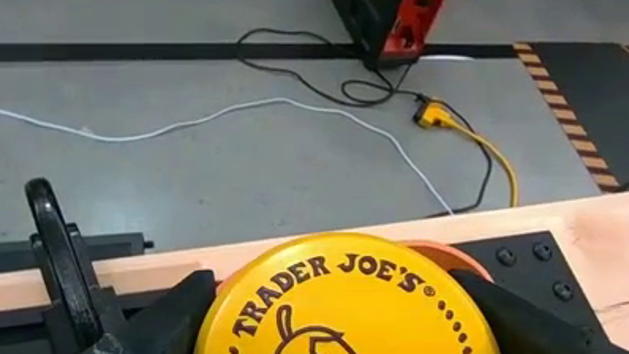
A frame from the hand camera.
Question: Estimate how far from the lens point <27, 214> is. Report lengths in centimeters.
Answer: Around 109.6 cm.

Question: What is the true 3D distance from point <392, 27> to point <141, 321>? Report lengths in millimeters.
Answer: Around 1464 mm.

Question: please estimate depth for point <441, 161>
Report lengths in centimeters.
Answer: Around 145.4 cm.

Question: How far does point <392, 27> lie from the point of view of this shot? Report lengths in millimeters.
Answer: Around 1456 mm.

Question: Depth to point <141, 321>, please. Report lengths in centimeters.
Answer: Around 7.8 cm.

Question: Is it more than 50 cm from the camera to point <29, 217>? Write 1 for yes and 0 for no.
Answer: 1

